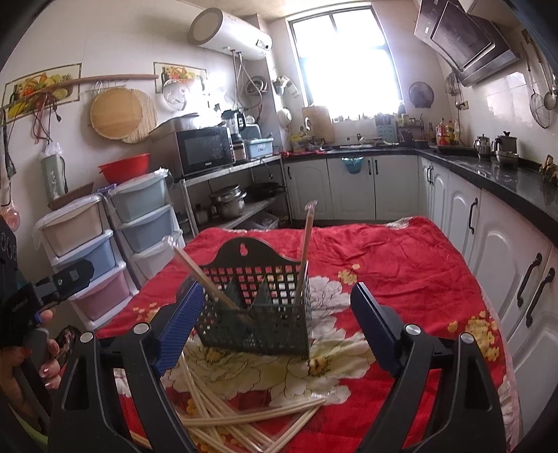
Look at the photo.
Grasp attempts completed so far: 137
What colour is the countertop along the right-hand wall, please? The countertop is black.
Calculate the distance from point (x=100, y=200) to the microwave located at (x=206, y=149). (Unit: millimeters) 673 millimetres
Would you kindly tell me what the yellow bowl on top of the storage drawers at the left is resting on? The bowl on top of the storage drawers is actually red, not yellow.
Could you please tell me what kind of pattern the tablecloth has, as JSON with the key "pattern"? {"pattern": "floral"}
What is the direct line distance between point (x=105, y=148) and point (x=164, y=276)? (Unit: millimeters) 969 millimetres
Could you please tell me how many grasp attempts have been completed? 137 grasp attempts
